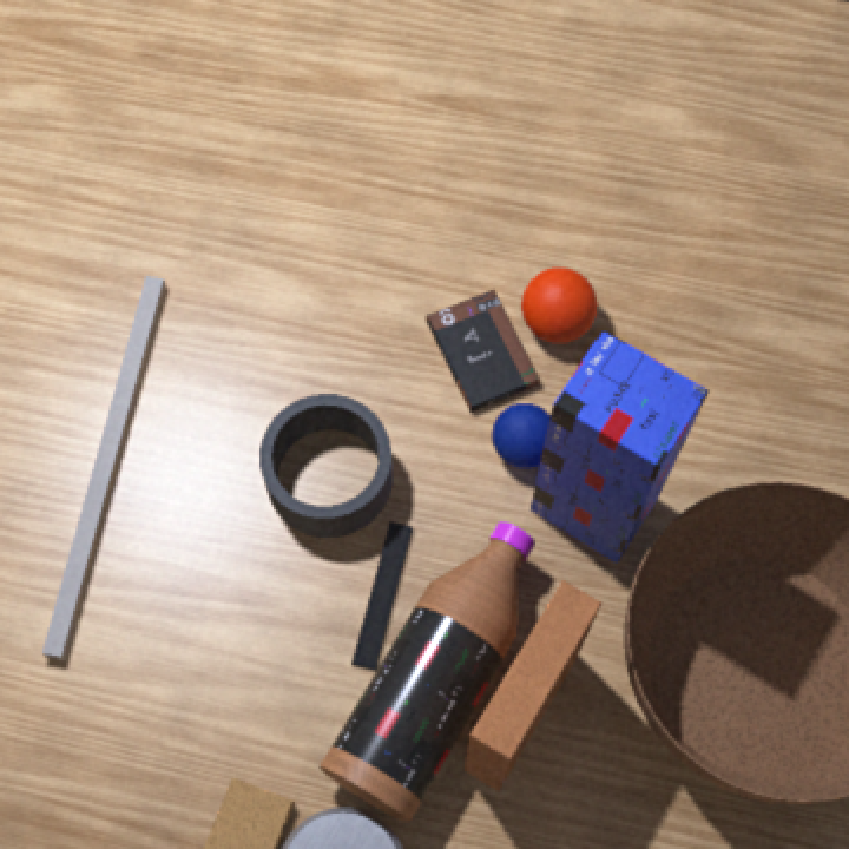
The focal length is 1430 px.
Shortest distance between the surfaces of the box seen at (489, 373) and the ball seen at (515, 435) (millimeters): 18
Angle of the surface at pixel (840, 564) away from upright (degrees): 26
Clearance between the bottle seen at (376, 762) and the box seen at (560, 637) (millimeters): 12
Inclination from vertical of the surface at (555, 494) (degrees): 0
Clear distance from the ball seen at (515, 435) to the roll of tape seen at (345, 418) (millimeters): 74
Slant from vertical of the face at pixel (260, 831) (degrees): 90
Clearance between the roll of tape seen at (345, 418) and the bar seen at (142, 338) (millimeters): 109
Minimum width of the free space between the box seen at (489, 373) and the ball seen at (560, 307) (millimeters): 11
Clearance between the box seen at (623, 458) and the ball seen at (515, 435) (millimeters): 7
